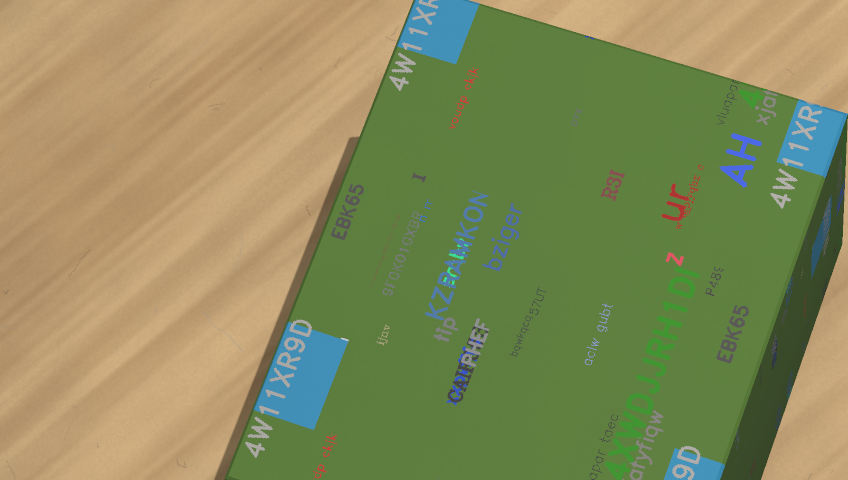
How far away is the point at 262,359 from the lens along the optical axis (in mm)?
850

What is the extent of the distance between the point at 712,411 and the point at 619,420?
2.2cm

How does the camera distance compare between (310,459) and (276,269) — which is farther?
(276,269)

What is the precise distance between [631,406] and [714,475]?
2.5 cm

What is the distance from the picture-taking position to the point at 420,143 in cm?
76.0

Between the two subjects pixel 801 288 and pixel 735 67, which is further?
pixel 735 67

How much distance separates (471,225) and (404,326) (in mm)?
29

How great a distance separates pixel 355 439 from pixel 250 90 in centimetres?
16.6

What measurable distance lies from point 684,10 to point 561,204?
5.33 inches

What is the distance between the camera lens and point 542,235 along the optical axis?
74.9cm

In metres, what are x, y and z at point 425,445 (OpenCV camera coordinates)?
(0.000, 0.048, 0.736)

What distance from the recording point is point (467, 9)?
770mm

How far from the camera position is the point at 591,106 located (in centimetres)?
75.8

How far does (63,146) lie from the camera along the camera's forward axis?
2.876 ft

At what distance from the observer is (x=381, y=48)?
0.875 m

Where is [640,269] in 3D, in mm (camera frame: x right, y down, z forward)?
(51, 7, 744)

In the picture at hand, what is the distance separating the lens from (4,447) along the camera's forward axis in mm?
850

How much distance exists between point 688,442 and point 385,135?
0.105 metres

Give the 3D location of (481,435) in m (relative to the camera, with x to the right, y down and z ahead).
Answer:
(0.013, 0.045, 0.735)

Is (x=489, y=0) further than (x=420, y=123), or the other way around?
(x=489, y=0)

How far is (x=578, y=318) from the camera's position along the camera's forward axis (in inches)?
29.20
